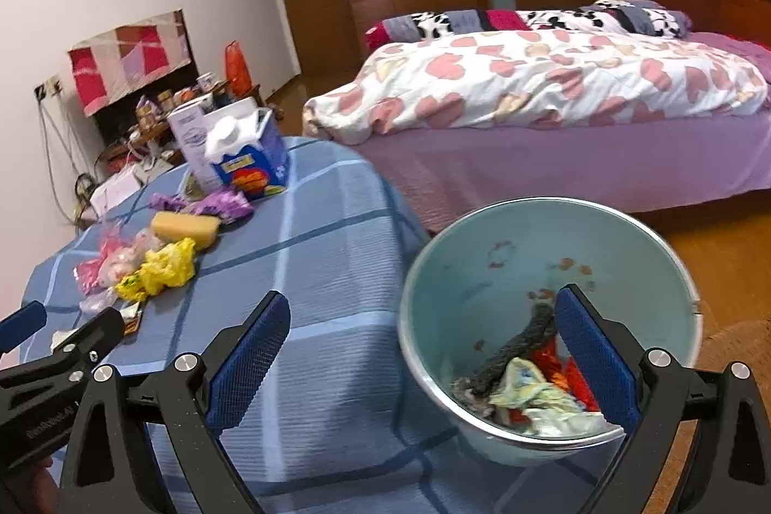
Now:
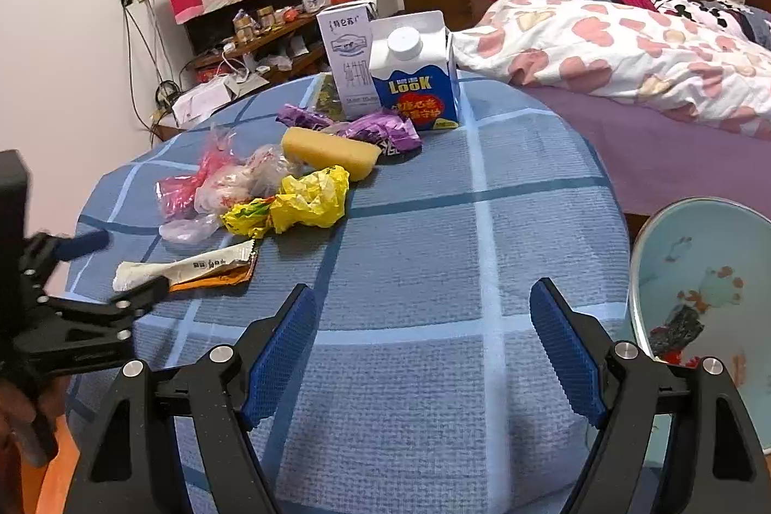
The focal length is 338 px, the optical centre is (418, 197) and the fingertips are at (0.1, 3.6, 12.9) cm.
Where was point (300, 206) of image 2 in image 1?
[156, 271]
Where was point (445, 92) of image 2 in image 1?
[265, 164]
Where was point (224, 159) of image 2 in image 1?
[115, 243]
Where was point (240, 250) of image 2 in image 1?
[129, 311]
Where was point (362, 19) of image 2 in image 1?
[199, 115]
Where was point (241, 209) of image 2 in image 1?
[126, 280]
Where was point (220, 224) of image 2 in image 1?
[117, 294]
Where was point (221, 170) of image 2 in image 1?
[114, 252]
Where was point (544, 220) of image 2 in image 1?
[324, 255]
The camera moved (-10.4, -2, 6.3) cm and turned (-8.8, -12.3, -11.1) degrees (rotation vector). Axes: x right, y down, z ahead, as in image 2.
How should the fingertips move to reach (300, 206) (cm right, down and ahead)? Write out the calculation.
Same point in image 1: (156, 271)
Lens distortion: too large to triangulate
Estimated depth ~ 21.4 cm
Right of the camera ~ -7.8 cm
Down from the camera ~ 0.7 cm
From the fingertips = (right, down, depth) - fingertips = (-7.8, 0.7, 21.4) - (0.1, 3.6, 12.9) = (-7.9, -2.9, 8.5) cm
Between the fingers? no
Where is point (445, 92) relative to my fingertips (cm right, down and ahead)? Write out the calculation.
Same point in image 1: (265, 164)
Lens distortion: too large to triangulate
Estimated depth ~ 30.1 cm
Right of the camera ~ 2.5 cm
Down from the camera ~ -9.6 cm
From the fingertips = (right, down, depth) - fingertips = (2.5, -9.6, 30.1) - (0.1, 3.6, 12.9) = (2.4, -13.2, 17.2) cm
Between the fingers? no
